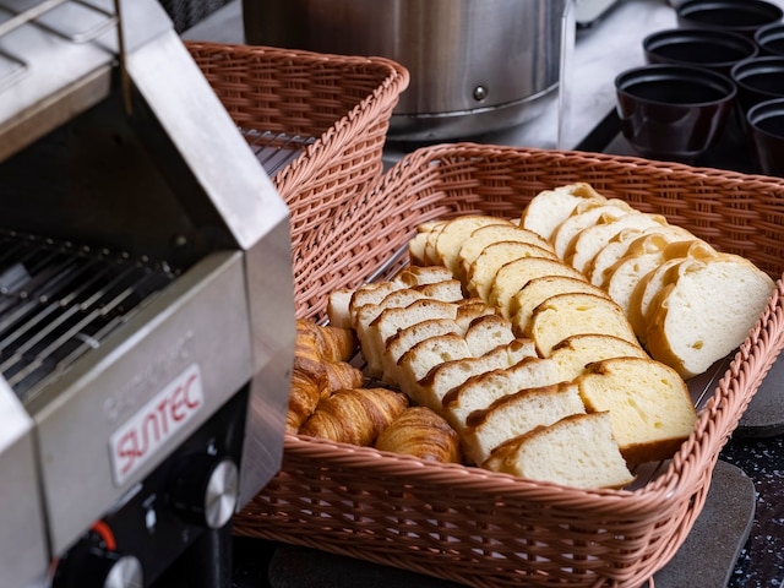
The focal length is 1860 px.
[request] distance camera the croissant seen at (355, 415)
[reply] 1208 millimetres.
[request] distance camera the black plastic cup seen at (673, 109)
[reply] 1575 millimetres.
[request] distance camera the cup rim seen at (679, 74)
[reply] 1666 millimetres.
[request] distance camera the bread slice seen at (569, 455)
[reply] 1163 millimetres.
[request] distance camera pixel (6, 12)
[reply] 906 millimetres.
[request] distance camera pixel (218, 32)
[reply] 1837 millimetres.
